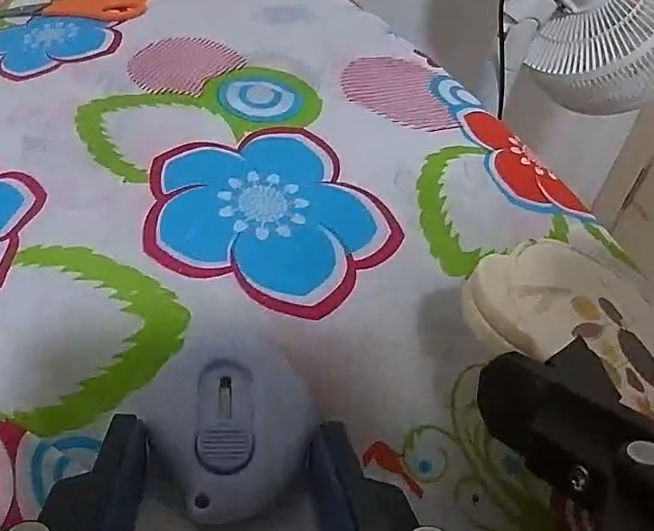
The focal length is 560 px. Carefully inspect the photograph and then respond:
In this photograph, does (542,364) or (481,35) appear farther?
(481,35)

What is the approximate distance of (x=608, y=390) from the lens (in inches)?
4.34

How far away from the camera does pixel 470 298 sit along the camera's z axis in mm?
123

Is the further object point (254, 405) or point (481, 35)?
point (481, 35)

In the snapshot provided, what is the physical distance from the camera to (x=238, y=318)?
149mm

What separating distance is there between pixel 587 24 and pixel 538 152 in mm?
538

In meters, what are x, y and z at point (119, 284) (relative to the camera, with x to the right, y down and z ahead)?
(-0.059, 0.005, 0.150)

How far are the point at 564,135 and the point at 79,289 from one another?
3.481ft

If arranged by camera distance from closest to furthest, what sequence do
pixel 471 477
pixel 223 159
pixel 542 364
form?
pixel 542 364 → pixel 471 477 → pixel 223 159

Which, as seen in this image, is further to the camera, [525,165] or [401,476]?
[525,165]

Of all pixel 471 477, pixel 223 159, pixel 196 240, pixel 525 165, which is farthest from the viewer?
pixel 525 165

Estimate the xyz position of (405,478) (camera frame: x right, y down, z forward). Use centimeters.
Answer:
(2.0, 5.0, 12.6)

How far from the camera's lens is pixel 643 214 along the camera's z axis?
108.0 centimetres

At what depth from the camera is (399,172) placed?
0.202 metres

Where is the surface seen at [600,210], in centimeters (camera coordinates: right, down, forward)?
(64.4, -13.0, 118.6)

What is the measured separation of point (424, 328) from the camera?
157mm

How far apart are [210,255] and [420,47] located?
24.74 inches

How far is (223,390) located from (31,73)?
19.1 centimetres

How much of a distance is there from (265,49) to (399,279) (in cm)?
14.6

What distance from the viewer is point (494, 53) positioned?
1.869 ft

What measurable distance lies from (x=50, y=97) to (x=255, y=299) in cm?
13.9

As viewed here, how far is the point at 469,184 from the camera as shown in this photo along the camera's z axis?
0.204m

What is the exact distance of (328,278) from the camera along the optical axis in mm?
163
